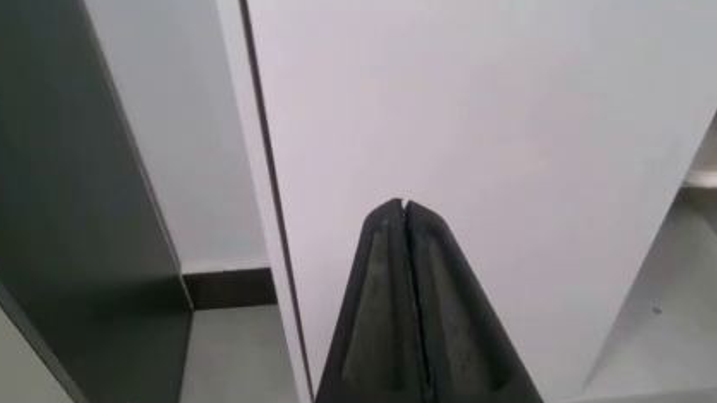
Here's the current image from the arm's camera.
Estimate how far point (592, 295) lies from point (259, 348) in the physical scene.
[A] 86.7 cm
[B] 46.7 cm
[B] 46.7 cm
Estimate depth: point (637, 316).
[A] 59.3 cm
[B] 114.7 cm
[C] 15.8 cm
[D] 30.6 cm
[A] 59.3 cm
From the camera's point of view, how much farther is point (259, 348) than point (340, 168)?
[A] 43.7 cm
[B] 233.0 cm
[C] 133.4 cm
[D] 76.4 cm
[A] 43.7 cm
